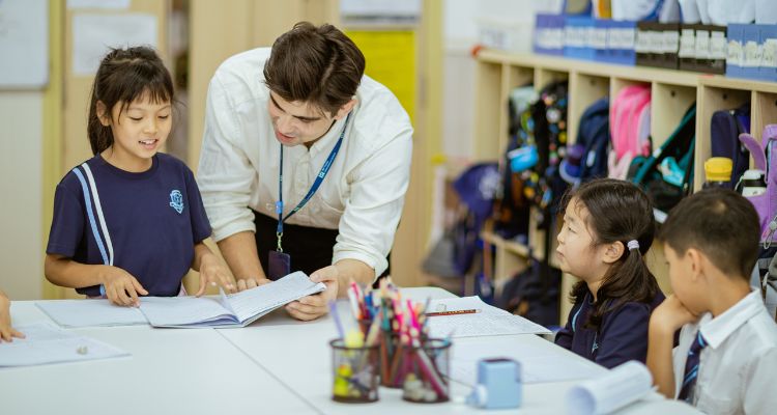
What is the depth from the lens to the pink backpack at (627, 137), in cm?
352.7
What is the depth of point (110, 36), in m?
4.441
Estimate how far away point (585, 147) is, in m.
3.771
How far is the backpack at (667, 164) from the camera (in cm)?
327.9
